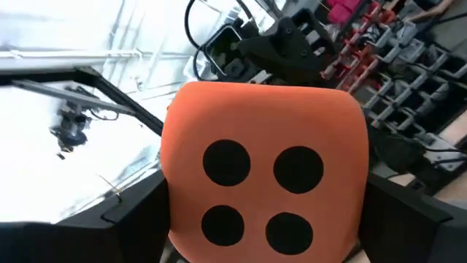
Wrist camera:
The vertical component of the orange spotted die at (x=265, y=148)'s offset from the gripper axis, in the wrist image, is 0.02 metres up.
